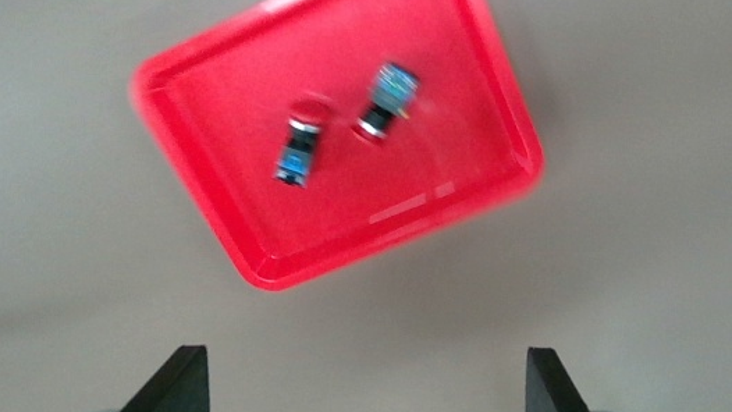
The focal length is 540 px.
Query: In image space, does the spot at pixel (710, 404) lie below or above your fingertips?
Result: Below.
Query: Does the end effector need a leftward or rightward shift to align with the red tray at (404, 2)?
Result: Right!
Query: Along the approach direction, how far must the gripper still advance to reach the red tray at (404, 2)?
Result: About 35.2cm.
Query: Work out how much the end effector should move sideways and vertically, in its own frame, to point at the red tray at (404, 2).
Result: Right: 1.0cm, up: 17.4cm.
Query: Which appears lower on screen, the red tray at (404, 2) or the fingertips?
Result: The fingertips.
